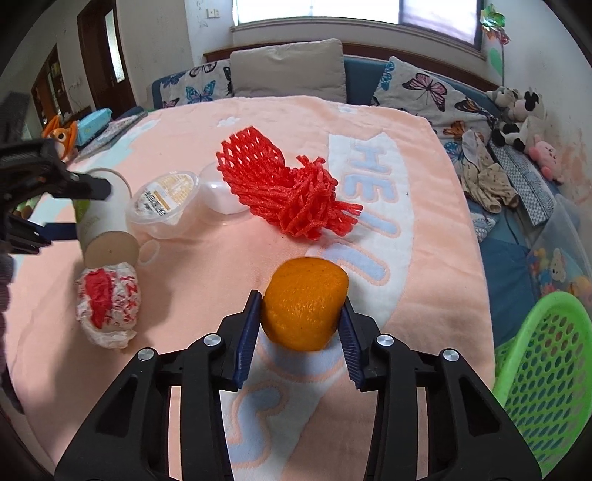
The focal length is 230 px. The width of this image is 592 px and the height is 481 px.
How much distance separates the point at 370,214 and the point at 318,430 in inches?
6.51

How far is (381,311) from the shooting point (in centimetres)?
13.3

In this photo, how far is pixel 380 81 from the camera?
0.816 metres

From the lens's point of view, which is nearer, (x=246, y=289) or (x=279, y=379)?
(x=279, y=379)

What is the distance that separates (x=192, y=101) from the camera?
102.1 cm

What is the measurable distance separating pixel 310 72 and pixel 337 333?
1071 mm

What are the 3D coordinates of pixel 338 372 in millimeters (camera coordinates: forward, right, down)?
(111, 23, 75)

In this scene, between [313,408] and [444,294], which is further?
[444,294]

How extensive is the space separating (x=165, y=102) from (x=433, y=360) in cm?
161.9

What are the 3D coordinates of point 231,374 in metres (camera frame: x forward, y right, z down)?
(0.064, -0.022, 0.045)

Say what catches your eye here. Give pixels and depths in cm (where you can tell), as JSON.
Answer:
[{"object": "clear plastic tub", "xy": [164, 207]}, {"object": "red foam net", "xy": [285, 188]}, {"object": "wrapper", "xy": [107, 307], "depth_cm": 9.7}, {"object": "plastic box", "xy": [555, 252]}, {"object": "green basket", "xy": [547, 374]}, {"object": "orange peel", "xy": [305, 303], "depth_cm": 10.8}]

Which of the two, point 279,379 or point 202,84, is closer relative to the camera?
point 279,379

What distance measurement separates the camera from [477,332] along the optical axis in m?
0.111

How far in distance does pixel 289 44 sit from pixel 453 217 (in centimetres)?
112.6

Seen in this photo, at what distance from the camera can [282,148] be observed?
10.32 inches

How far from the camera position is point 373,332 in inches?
3.41

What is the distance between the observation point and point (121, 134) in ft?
1.308

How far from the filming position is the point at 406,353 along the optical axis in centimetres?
6.7
